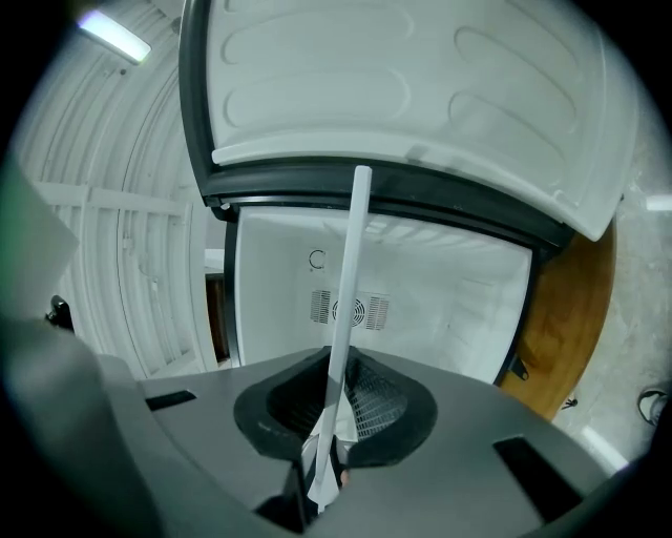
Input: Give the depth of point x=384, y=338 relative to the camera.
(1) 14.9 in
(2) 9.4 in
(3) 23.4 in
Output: 1
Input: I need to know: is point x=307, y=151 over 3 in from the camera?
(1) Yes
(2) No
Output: 1
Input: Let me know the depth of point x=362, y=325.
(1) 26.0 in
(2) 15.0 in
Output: 2
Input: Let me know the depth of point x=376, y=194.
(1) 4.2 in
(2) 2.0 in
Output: 1
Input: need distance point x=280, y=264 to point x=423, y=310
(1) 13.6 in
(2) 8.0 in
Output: 1
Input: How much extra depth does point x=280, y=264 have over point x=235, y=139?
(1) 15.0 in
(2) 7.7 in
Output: 2
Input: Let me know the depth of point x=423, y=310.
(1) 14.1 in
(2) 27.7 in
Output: 1
